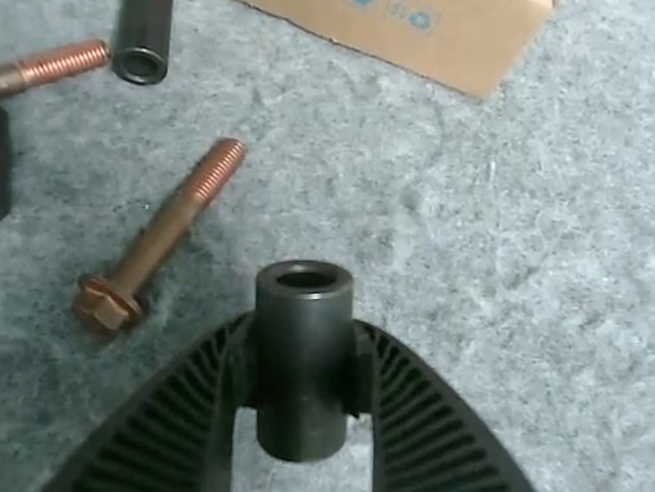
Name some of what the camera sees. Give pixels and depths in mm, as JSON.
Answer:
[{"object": "loose bolt", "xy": [163, 234], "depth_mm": 175}, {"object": "sleeve", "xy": [304, 365], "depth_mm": 118}]

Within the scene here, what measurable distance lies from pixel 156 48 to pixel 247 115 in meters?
0.037

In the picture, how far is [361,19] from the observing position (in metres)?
0.216

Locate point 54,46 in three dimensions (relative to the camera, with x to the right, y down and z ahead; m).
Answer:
(-0.093, -0.068, 0.203)

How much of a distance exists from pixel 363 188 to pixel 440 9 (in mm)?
67

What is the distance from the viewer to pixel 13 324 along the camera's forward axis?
0.164 m

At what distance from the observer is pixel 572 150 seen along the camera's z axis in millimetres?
233

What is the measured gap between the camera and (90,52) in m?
0.200

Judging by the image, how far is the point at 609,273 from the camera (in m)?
0.213

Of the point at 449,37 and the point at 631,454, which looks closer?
the point at 631,454

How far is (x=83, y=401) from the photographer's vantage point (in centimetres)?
16.0

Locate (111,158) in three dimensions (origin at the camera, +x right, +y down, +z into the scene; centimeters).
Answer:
(-6.9, -2.8, 19.0)

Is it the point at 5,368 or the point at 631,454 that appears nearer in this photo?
the point at 5,368

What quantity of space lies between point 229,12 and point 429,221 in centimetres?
11.1

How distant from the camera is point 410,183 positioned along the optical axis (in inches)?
8.29

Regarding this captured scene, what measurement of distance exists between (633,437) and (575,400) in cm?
2.1

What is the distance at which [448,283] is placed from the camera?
19.7cm

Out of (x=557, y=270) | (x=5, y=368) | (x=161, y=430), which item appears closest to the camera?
(x=161, y=430)
